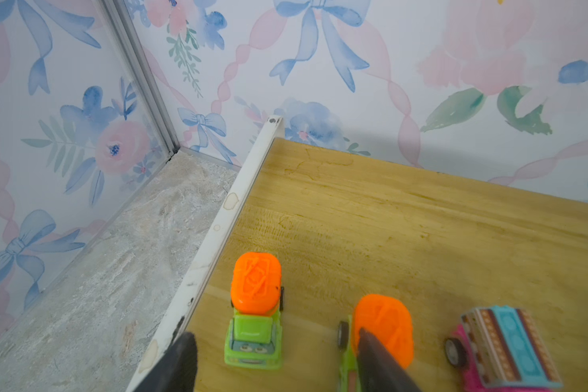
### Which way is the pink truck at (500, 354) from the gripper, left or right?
Right.

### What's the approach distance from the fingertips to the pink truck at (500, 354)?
12 mm.

